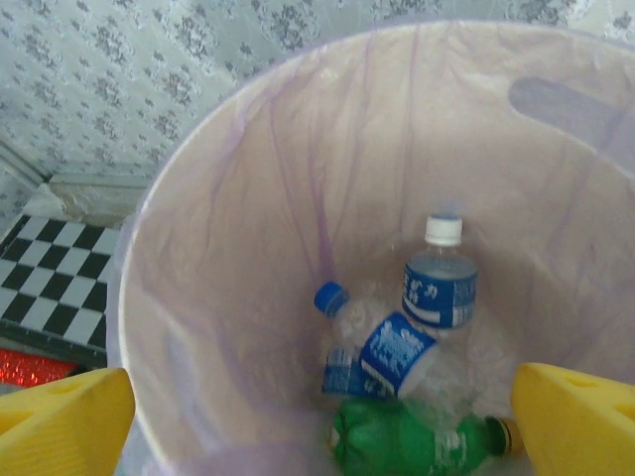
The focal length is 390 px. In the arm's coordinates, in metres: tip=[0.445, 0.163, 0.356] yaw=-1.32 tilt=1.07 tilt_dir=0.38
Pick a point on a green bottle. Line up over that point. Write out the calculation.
Green bottle: pixel (407, 440)
Spot straight below the gripper: (395, 468)
Gap right in the picture ≈ 0.012 m
Gap up in the picture ≈ 0.019 m
Picture right, in the arm's axes = (cos(yaw), sin(yaw)) = (cos(-1.32), sin(-1.32)) = (0.248, -0.969)
Picture up, in the arm's axes = (-sin(yaw), cos(yaw)) = (0.969, 0.248)
Move = gap right × picture right + gap up × picture up = 0.012 × (0.248, -0.969) + 0.019 × (0.969, 0.248) = (0.021, -0.007) m
Target = tip + move = (0.445, 0.163) + (0.021, -0.007) = (0.466, 0.156) m
Length of the move = √(0.021² + (-0.007)²) = 0.022 m
Lined up already (within 0.02 m)? 0.022 ≥ 0.02, so no
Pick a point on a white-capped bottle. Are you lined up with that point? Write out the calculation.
White-capped bottle: pixel (439, 283)
Spot straight below the gripper: (395, 468)
Gap right in the picture ≈ 0.055 m
Gap up in the picture ≈ 0.129 m
Picture right, in the arm's axes = (cos(yaw), sin(yaw)) = (cos(-1.32), sin(-1.32)) = (0.248, -0.969)
Picture up, in the arm's axes = (-sin(yaw), cos(yaw)) = (0.969, 0.248)
Move = gap right × picture right + gap up × picture up = 0.055 × (0.248, -0.969) + 0.129 × (0.969, 0.248) = (0.139, -0.021) m
Target = tip + move = (0.445, 0.163) + (0.139, -0.021) = (0.584, 0.142) m
Length of the move = √(0.139² + (-0.021)²) = 0.141 m
Lined up (within 0.02 m)? 0.141 ≥ 0.02, so no
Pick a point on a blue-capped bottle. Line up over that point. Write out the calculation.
Blue-capped bottle: pixel (382, 358)
Spot straight below the gripper: (395, 468)
Gap right in the picture ≈ 0.002 m
Gap up in the picture ≈ 0.073 m
Picture right, in the arm's axes = (cos(yaw), sin(yaw)) = (cos(-1.32), sin(-1.32)) = (0.248, -0.969)
Picture up, in the arm's axes = (-sin(yaw), cos(yaw)) = (0.969, 0.248)
Move = gap right × picture right + gap up × picture up = 0.002 × (0.248, -0.969) + 0.073 × (0.969, 0.248) = (0.071, 0.016) m
Target = tip + move = (0.445, 0.163) + (0.071, 0.016) = (0.516, 0.179) m
Length of the move = √(0.071² + 0.016²) = 0.073 m
Lined up already (within 0.02 m)? 0.073 ≥ 0.02, so no
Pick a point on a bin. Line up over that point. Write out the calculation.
Bin: pixel (229, 198)
Spot straight below the gripper: (395, 468)
Gap right in the picture ≈ -0.074 m
Gap up in the picture ≈ 0.138 m
Picture right, in the arm's axes = (cos(yaw), sin(yaw)) = (cos(-1.32), sin(-1.32)) = (0.248, -0.969)
Picture up, in the arm's axes = (-sin(yaw), cos(yaw)) = (0.969, 0.248)
Move = gap right × picture right + gap up × picture up = -0.074 × (0.248, -0.969) + 0.138 × (0.969, 0.248) = (0.115, 0.106) m
Target = tip + move = (0.445, 0.163) + (0.115, 0.106) = (0.560, 0.269) m
Length of the move = √(0.115² + 0.106²) = 0.156 m
Lined up already (within 0.02 m)? 0.156 ≥ 0.02, so no
